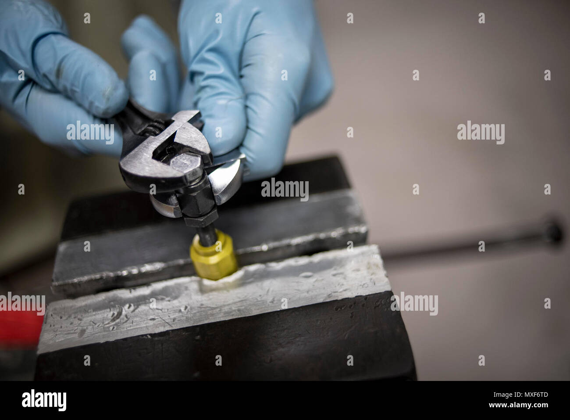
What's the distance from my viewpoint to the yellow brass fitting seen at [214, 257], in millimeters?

216

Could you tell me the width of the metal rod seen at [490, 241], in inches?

0.5

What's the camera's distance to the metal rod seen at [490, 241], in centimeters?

36.5

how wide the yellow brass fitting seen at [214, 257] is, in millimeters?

20

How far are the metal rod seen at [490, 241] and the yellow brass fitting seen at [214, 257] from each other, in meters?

0.222

